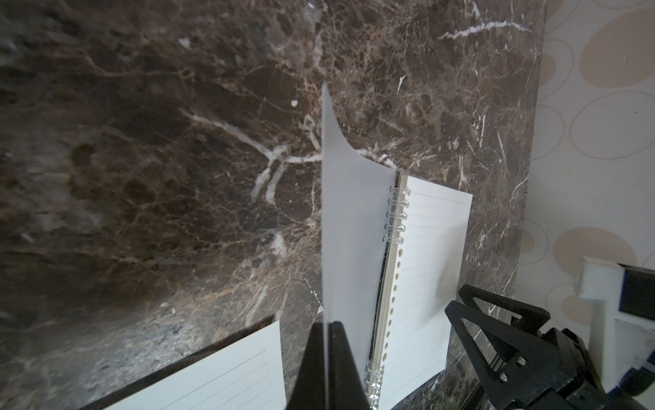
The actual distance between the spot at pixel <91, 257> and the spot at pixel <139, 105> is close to 58 mm.
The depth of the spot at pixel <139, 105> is 91 mm.
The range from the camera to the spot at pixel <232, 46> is 108 mm.
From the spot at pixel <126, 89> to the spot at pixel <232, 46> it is 48 mm.
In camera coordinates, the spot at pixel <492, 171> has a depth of 323 mm.
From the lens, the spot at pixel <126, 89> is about 88 mm away.
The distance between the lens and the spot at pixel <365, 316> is 189 mm.
